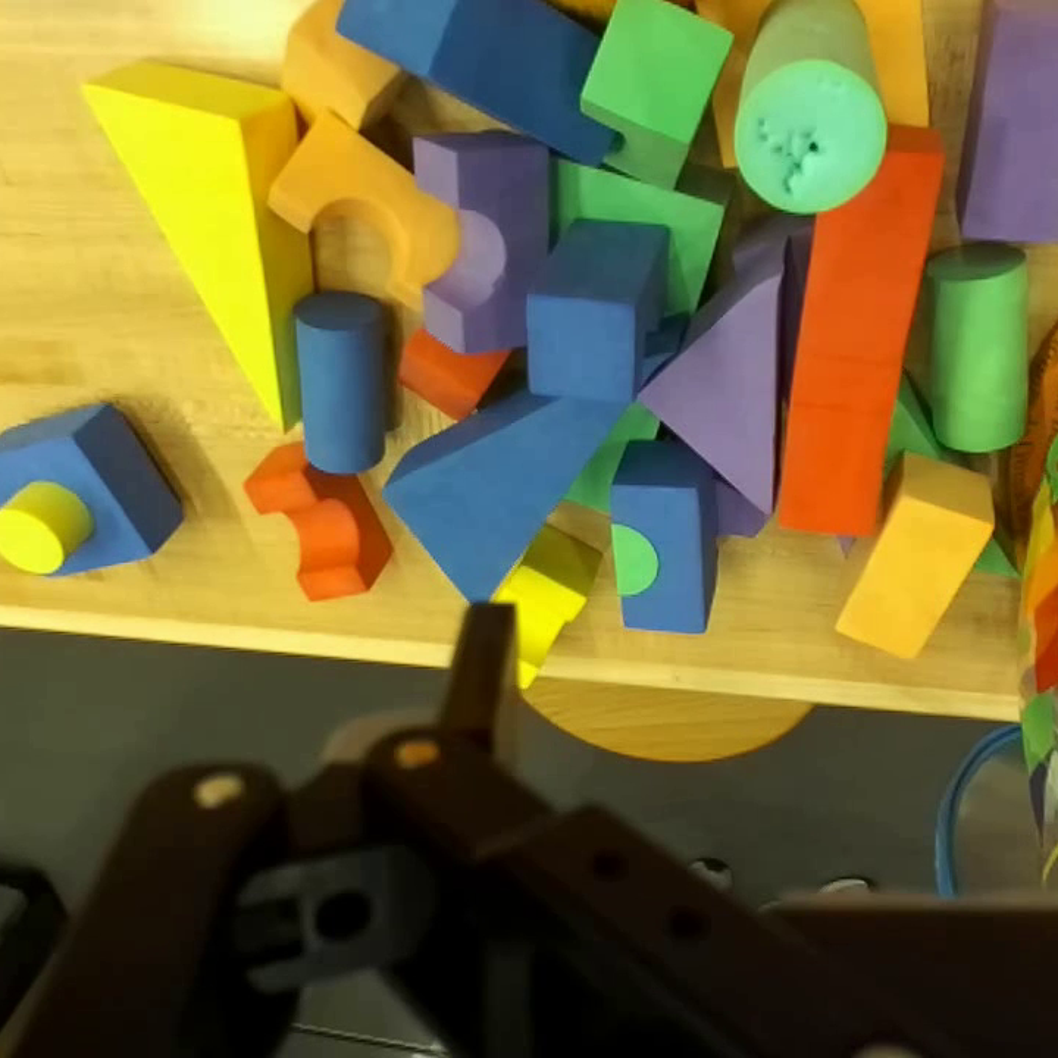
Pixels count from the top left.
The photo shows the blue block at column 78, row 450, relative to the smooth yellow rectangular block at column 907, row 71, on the left.
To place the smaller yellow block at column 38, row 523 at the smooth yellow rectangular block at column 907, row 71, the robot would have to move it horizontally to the right in the image.
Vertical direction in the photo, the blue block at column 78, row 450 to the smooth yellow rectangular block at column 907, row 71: up.
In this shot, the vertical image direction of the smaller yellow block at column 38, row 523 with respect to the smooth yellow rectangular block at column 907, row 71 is down.
